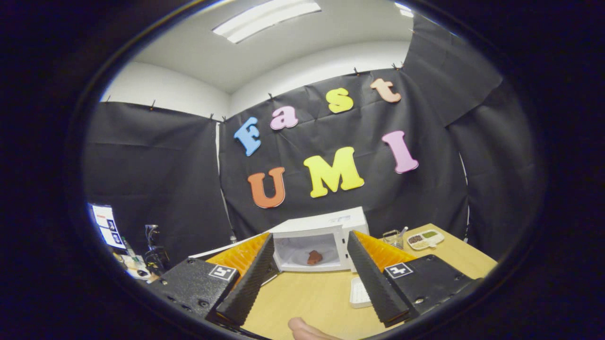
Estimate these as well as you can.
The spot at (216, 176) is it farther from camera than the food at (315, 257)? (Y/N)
Y
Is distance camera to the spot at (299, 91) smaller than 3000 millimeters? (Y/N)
Y
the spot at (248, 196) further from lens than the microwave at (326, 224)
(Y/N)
Y
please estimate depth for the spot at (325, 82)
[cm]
108.1 centimeters
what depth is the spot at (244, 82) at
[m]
1.911 meters
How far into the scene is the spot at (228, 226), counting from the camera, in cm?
112.7 centimeters
